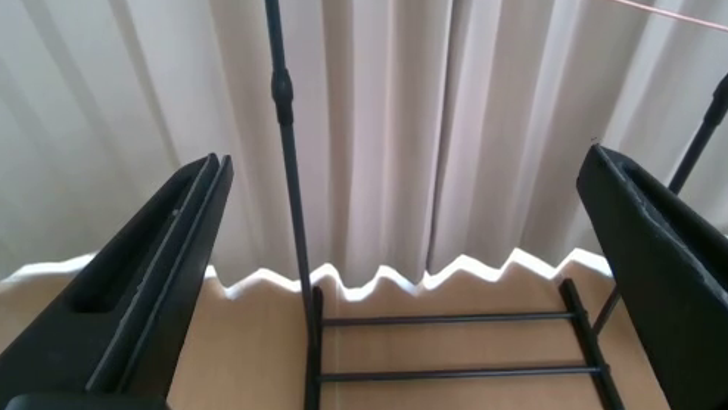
farther from camera (the point at (301,129) vs the point at (229,37)): the point at (301,129)
far object the point at (12,314) vs the point at (572,81): the point at (12,314)
camera range to the point at (691,190): 129.7 centimetres
